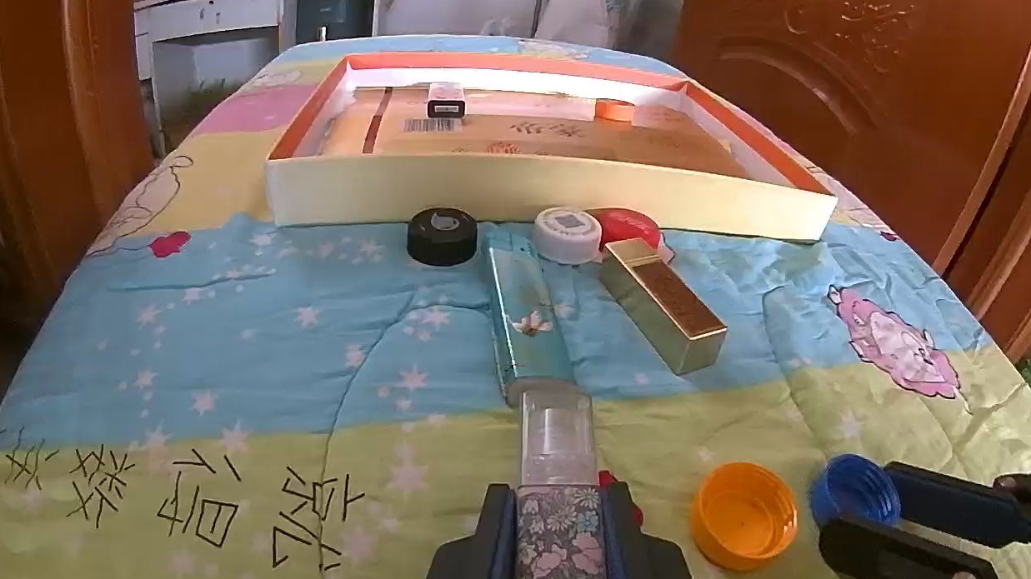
The black round cap at (442, 237) width? In centimetres, please. Just the number.
Answer:
2.8
Distance of the orange cap at (743, 511) from the lens? In centimetres, please. Just the number.
Answer:
13.5
Give me the depth of the black round cap at (442, 237). In centimetres, please. Just the number.
Answer:
19.7
